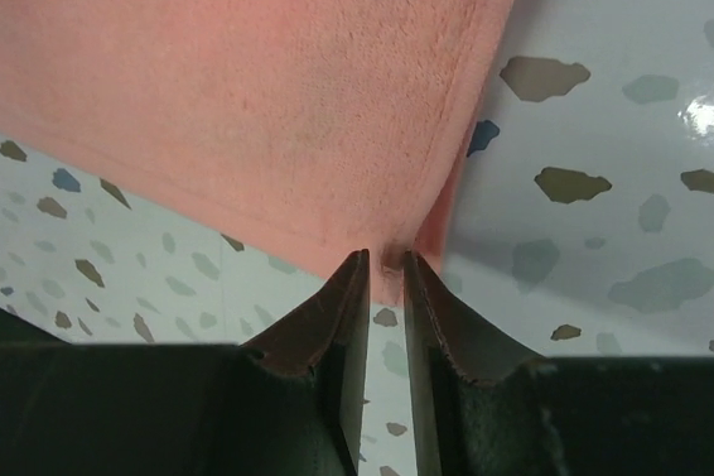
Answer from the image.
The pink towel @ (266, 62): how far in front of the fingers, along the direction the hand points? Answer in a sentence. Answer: I'd say 4.6 cm.
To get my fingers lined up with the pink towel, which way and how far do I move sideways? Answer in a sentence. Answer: My estimate is 3.6 cm to the left.
